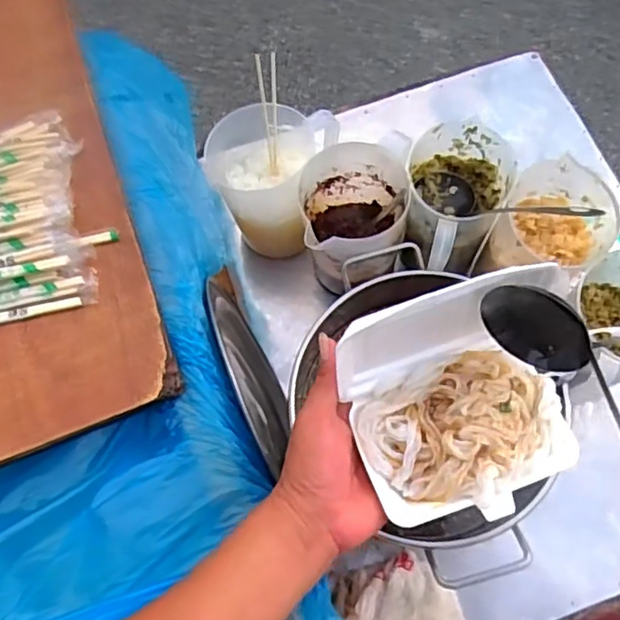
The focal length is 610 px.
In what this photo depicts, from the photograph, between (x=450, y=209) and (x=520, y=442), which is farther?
(x=450, y=209)

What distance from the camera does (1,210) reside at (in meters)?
0.566

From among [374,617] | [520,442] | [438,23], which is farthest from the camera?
[438,23]

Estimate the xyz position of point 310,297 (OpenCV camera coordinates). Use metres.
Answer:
(0.000, -0.020, 0.911)

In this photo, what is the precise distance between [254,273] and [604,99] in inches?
58.24

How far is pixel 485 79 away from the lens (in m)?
1.047

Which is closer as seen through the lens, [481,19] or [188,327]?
[188,327]

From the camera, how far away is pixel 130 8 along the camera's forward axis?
1959 millimetres

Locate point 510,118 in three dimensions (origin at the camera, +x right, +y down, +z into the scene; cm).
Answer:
(34.3, -32.7, 103.3)

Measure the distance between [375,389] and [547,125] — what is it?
0.731 meters

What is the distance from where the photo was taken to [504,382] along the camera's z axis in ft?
1.560

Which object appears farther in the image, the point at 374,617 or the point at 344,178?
the point at 344,178

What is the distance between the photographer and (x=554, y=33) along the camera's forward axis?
6.316 feet

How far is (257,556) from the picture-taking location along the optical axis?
0.415 m

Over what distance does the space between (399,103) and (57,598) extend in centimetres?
86.3

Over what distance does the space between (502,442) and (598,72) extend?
181.8 centimetres

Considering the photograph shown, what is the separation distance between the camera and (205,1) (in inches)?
79.39

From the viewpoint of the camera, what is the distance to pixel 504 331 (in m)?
0.451

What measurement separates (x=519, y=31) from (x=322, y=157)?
1.497 metres

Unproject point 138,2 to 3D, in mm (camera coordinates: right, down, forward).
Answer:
(-556, -995, 1972)

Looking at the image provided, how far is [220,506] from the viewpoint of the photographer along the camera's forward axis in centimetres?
49.7

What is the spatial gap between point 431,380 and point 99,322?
295 mm

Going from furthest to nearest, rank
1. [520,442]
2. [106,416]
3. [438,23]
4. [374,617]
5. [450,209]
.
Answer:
[438,23], [450,209], [374,617], [106,416], [520,442]
